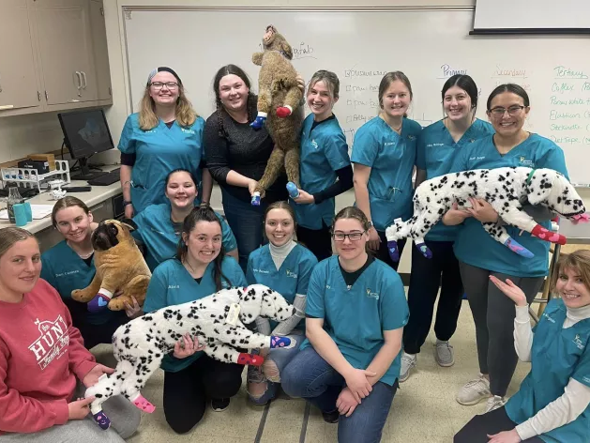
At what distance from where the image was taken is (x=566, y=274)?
5.28 ft

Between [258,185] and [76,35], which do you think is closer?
[258,185]

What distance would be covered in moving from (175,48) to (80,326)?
2079 mm

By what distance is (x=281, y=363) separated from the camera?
213cm

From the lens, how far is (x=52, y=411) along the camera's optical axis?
5.56 feet

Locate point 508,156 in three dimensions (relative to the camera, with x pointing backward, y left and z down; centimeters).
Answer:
(-196, -91, -28)

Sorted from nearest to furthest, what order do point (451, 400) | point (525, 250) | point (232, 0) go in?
point (525, 250) → point (451, 400) → point (232, 0)

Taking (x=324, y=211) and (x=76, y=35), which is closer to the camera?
(x=324, y=211)

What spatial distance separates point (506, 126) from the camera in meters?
1.90

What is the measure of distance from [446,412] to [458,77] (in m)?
1.60

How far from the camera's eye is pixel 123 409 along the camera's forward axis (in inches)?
81.2

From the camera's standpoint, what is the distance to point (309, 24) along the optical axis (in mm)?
3284

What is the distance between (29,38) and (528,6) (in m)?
3.22

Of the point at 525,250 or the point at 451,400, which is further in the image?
the point at 451,400

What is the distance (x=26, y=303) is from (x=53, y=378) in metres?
0.31

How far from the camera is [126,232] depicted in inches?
86.0

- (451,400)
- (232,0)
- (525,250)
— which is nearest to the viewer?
(525,250)

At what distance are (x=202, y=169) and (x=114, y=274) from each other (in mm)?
901

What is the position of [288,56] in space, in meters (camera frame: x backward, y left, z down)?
(-2.52, 0.03, -0.89)

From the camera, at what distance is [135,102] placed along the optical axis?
364cm

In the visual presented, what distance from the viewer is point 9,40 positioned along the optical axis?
2769 millimetres

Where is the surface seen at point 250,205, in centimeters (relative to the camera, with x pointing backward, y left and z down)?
(-259, 24, -9)

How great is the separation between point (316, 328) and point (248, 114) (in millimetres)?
1232
